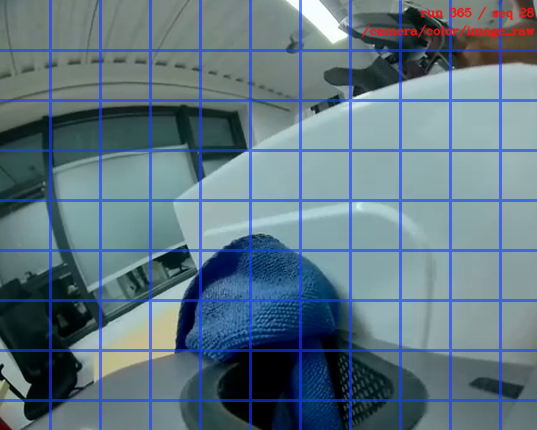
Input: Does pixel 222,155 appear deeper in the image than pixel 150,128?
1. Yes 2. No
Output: 1
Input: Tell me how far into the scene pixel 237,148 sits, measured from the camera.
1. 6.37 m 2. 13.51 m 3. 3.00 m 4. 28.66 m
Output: 3
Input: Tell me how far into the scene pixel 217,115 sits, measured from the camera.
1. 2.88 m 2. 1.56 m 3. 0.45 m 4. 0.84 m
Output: 1
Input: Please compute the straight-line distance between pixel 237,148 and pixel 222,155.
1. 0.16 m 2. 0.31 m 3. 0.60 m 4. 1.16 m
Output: 2
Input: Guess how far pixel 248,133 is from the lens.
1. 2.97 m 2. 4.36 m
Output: 1
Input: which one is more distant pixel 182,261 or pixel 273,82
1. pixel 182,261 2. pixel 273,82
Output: 2
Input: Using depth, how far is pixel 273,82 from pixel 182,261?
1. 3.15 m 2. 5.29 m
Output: 1
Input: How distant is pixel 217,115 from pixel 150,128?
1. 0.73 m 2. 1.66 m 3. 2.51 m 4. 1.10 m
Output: 4
